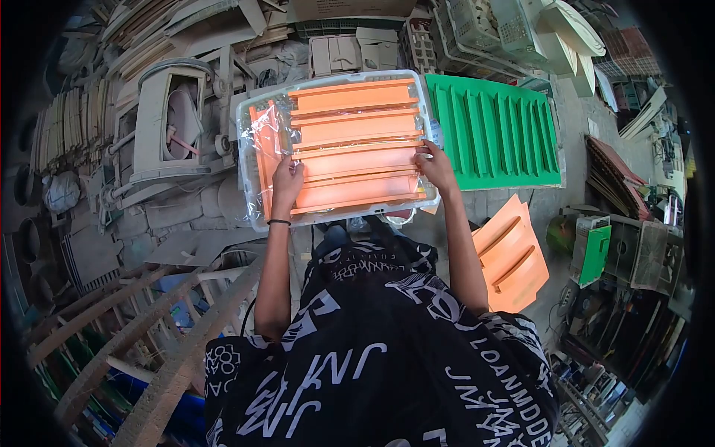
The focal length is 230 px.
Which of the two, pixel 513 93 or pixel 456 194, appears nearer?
pixel 456 194

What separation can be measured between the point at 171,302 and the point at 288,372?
73.0 cm

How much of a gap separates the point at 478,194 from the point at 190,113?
1.53m

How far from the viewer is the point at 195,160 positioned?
1.907 ft

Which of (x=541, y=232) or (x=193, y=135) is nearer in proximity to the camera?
(x=193, y=135)

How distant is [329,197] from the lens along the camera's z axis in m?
0.52

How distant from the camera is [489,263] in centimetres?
85.4

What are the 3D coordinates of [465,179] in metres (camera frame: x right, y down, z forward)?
(0.360, -0.161, 0.657)

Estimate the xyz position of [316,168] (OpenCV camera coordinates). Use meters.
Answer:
(-0.083, -0.141, 0.512)

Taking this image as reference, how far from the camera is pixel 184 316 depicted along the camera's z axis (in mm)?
1102

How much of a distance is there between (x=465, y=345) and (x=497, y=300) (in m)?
0.96

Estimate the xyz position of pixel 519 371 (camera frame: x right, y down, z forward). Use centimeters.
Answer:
(17.8, 15.1, 16.0)

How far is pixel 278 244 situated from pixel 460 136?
2.004ft

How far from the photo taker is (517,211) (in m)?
0.81

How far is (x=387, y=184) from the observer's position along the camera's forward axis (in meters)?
0.52

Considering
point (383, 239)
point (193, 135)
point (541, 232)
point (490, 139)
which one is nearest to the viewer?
point (383, 239)

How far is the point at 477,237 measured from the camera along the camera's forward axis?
837mm

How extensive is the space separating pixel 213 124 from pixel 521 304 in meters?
2.12

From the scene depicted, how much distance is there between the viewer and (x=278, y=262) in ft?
1.26

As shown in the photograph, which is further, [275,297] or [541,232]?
[541,232]

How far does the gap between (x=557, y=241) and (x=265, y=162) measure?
1.87m

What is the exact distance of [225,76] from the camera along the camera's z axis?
67.7 centimetres

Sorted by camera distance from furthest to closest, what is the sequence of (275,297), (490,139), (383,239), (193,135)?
(490,139) > (193,135) > (383,239) > (275,297)
